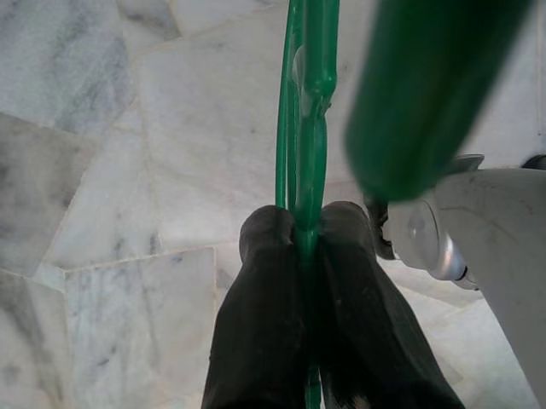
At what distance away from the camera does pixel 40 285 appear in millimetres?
711

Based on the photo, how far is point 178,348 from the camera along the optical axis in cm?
71.4

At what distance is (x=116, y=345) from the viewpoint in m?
0.723

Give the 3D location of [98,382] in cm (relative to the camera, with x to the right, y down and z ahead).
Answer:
(-39.0, 38.7, 74.8)

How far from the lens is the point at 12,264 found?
70.9 cm

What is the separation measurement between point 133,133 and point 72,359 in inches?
20.19

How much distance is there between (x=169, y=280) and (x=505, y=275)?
1.979 ft

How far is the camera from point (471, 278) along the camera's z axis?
288 millimetres

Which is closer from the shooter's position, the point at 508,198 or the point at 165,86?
the point at 508,198

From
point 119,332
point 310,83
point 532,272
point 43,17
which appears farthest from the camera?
point 119,332

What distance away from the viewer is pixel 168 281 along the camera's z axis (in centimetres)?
68.2

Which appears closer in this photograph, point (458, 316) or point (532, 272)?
point (532, 272)

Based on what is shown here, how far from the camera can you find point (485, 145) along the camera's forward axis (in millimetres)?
595

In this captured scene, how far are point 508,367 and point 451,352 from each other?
0.368ft

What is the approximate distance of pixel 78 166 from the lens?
656 millimetres

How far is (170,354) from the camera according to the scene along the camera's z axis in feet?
2.356

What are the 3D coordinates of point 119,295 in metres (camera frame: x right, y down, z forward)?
(-0.320, 0.182, 0.697)

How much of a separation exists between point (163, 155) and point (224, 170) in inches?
4.70

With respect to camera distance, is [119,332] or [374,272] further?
[119,332]

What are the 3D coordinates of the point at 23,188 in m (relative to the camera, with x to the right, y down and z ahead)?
(-0.501, -0.036, 0.675)

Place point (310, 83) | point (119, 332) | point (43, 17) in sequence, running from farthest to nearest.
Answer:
point (119, 332)
point (43, 17)
point (310, 83)

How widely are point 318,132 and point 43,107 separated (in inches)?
29.35

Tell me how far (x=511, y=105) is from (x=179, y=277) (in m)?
0.677
